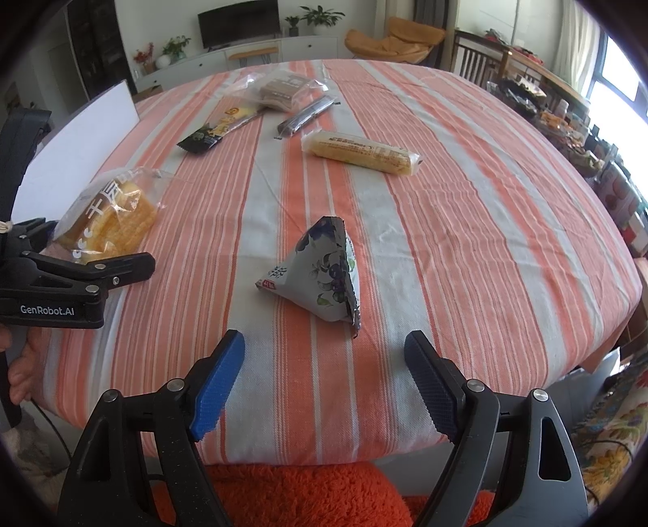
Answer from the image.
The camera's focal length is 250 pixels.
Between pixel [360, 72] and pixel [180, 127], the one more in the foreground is pixel [180, 127].
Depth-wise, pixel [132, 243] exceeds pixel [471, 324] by 2.5 cm.
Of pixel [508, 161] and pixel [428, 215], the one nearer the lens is pixel [428, 215].
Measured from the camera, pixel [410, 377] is 10.7 cm away.
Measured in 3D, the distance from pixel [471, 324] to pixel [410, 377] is 4.7 cm.
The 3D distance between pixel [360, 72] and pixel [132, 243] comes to 48.8 cm.
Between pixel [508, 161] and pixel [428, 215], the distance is 17.8 cm.
